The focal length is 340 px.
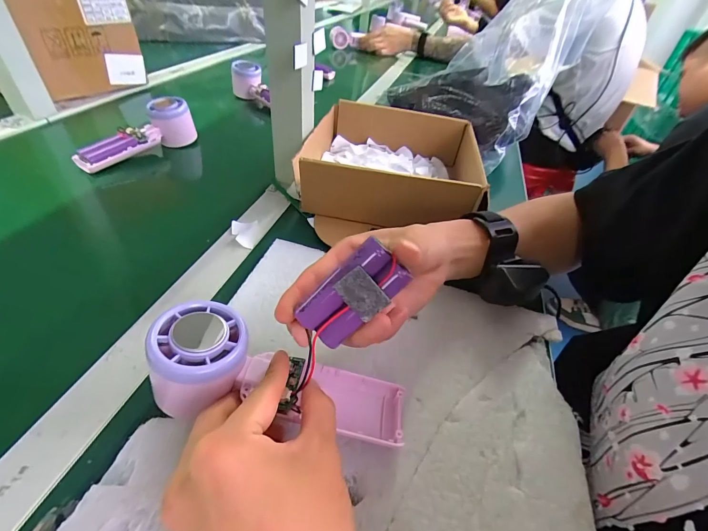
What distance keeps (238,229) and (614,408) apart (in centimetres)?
36.0

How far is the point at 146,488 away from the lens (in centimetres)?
19.3

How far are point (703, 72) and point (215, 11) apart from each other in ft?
4.561

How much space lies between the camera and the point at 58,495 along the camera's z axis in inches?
7.71

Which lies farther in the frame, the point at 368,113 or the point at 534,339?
the point at 368,113

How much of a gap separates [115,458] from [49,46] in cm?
66.6

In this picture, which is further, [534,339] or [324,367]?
[534,339]

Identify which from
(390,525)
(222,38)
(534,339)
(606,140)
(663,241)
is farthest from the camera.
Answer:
(606,140)

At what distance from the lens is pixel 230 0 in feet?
3.205

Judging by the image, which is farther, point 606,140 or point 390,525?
point 606,140

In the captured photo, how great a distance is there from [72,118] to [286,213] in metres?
0.460

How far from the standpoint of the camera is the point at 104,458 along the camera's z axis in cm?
20.9

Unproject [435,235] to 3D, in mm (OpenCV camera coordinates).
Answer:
(66, -24, 275)

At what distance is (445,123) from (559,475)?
44.5cm

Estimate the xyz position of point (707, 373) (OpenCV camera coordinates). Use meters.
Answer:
(0.194, 0.059, 0.187)

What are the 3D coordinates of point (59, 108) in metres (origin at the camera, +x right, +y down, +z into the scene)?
(-0.484, -0.258, 0.562)

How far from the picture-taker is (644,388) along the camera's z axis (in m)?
0.204

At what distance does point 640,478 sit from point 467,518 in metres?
0.101

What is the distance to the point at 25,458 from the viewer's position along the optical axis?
20.6 cm

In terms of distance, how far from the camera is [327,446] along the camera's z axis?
16.7 centimetres

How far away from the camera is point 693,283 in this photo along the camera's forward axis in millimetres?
196

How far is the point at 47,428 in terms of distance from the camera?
0.720ft

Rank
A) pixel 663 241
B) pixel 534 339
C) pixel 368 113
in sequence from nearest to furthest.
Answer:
pixel 663 241
pixel 534 339
pixel 368 113
